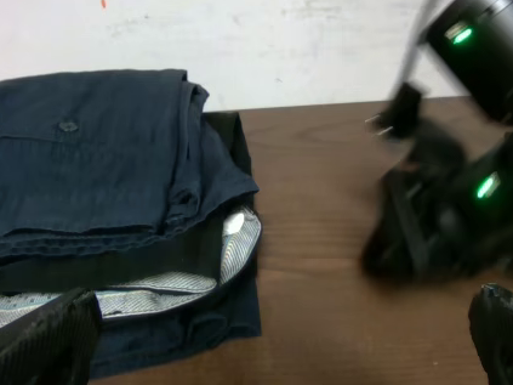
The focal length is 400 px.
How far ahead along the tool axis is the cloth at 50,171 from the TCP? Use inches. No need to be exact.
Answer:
About 7 inches.
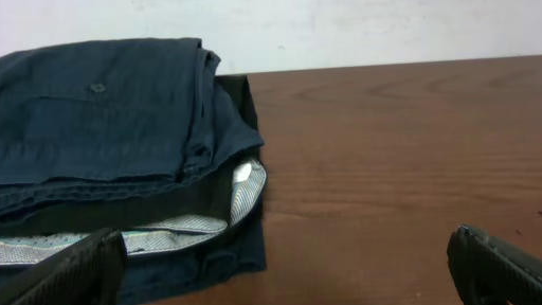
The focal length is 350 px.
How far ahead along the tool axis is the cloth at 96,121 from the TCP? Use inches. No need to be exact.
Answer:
About 8 inches.
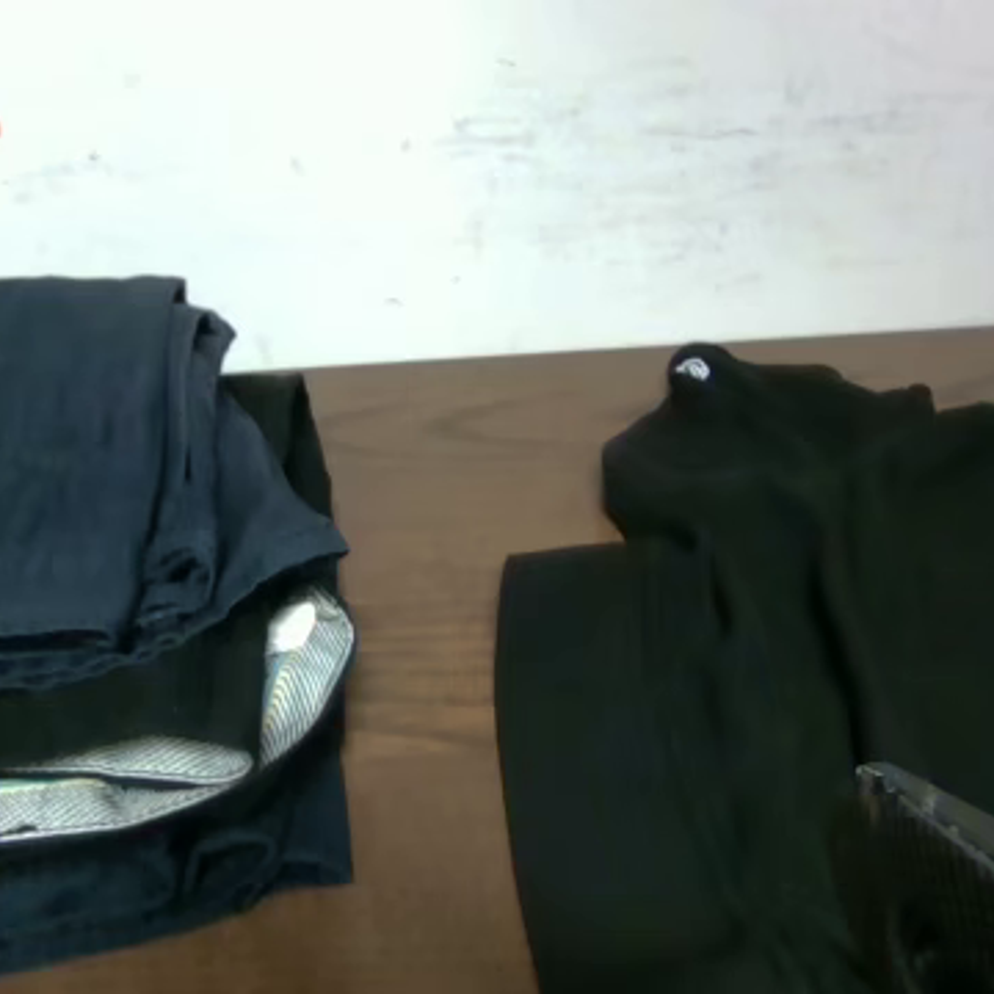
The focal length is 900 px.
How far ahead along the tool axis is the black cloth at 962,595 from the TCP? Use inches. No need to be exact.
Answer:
About 10 inches.
